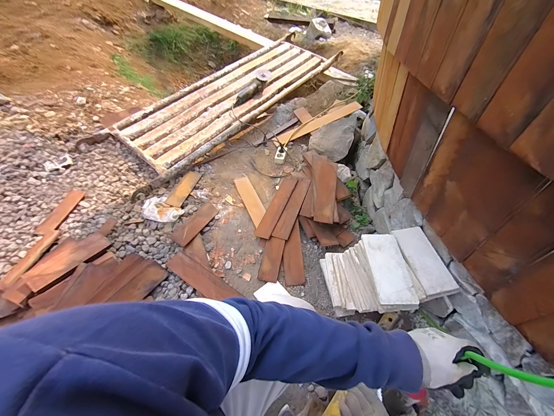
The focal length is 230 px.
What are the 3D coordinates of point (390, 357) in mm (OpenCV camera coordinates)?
(153, 201, 313)

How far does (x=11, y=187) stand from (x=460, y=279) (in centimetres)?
183.4

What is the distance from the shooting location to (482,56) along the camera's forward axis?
16.38 inches

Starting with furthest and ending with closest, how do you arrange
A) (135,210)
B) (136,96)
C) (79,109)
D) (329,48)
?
(329,48) → (136,96) → (79,109) → (135,210)

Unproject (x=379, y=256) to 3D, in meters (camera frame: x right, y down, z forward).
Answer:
(0.291, 0.137, 0.660)

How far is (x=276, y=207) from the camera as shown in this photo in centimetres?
104.6

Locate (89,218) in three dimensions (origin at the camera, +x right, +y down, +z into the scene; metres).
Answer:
(-0.814, 0.046, 1.011)

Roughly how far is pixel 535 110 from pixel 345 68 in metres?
2.057

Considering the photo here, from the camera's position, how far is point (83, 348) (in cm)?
12.5

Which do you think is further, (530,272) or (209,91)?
(209,91)

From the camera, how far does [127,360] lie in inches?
5.09

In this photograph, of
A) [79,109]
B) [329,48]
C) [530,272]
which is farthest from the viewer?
[329,48]

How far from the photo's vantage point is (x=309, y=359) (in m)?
0.307

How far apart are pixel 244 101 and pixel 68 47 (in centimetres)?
154.5

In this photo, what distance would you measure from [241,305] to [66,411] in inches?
9.10

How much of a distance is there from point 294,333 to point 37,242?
116.2 centimetres

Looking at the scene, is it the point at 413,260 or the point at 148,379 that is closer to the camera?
the point at 148,379

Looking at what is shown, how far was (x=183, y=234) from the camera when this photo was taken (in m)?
0.976

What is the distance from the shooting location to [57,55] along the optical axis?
5.504ft

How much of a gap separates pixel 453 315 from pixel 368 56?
2.295 m

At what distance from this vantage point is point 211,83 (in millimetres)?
1568

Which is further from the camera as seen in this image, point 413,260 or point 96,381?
point 413,260

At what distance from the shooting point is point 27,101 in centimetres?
140.2
